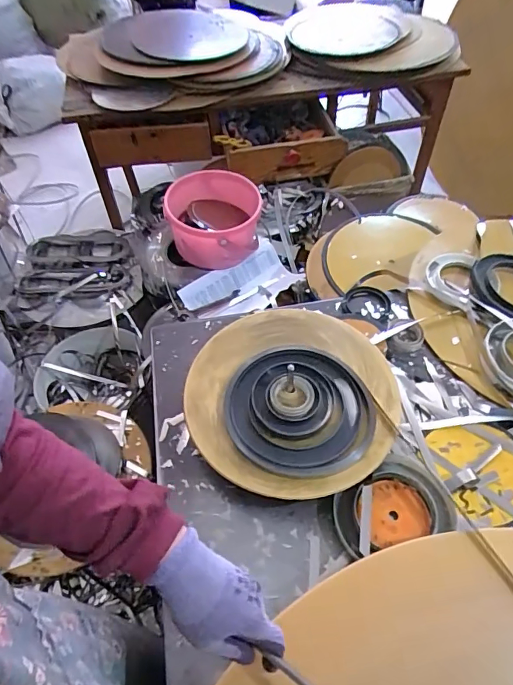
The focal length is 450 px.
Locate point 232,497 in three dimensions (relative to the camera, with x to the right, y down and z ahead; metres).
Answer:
(-0.032, 0.204, 0.590)

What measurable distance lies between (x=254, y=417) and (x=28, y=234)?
164.9 centimetres

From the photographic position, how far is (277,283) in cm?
109.2

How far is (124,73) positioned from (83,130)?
17.9cm

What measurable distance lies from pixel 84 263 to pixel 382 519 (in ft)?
3.481

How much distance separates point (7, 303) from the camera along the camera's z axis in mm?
1496

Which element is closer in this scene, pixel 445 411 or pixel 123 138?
pixel 445 411

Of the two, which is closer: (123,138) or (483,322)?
(483,322)

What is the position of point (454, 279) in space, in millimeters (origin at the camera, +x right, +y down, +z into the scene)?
(359, -114, 810)

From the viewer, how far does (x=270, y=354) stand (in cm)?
64.4

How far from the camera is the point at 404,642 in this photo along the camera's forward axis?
1.430 feet

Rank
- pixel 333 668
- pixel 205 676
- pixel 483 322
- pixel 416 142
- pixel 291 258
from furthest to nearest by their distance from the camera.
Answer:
pixel 416 142 → pixel 291 258 → pixel 483 322 → pixel 205 676 → pixel 333 668

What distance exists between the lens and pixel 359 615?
45.0 centimetres

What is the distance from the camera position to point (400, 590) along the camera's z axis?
1.513 feet

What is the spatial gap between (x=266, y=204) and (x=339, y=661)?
1.038m

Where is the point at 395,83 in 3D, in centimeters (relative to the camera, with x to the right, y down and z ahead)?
(39.3, -73.3, 126.8)

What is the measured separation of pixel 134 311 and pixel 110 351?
14.6cm

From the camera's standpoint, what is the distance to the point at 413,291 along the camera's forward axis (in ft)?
2.611

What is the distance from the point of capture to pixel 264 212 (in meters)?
1.173

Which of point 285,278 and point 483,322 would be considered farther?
point 285,278

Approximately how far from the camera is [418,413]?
2.129ft

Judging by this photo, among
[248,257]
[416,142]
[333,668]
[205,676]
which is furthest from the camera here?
[416,142]

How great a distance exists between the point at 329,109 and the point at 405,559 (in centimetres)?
129.5
